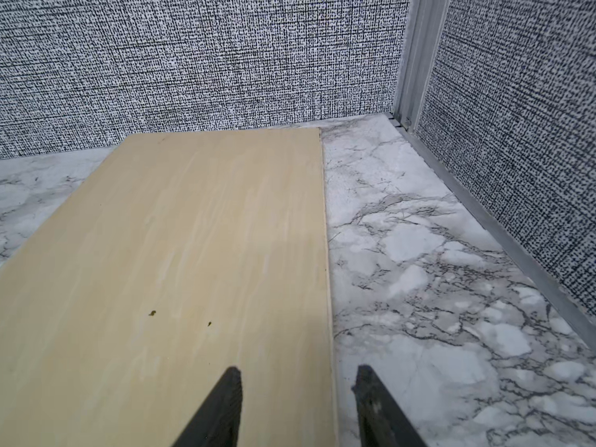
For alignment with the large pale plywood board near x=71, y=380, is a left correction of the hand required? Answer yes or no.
Yes.
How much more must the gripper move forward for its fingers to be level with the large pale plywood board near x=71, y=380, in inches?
2.0 in.
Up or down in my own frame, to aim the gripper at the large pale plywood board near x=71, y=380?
Down.
